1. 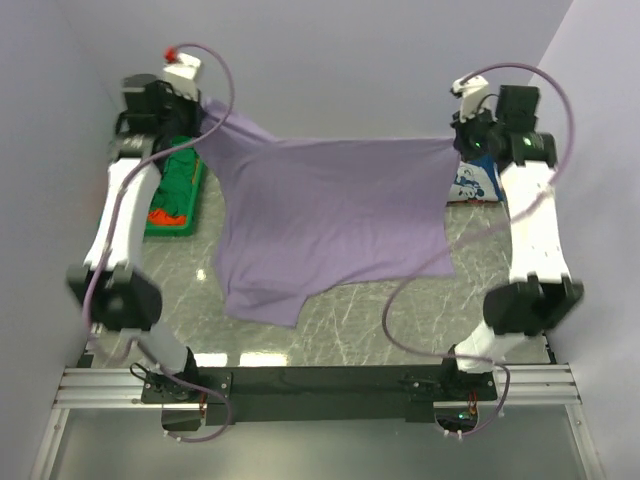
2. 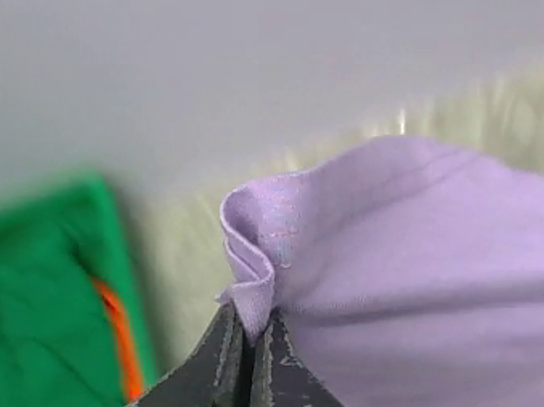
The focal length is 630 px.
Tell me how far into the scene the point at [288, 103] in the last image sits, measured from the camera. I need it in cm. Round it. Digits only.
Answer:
51
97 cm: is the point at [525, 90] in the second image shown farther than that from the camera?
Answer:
nope
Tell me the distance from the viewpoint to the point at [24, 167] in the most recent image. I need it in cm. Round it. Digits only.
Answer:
48
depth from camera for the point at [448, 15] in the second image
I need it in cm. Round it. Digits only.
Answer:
48
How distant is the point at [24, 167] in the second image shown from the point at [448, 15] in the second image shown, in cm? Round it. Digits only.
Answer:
34
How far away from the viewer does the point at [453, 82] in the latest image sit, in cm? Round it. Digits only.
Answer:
55
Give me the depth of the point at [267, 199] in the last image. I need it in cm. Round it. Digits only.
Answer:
15
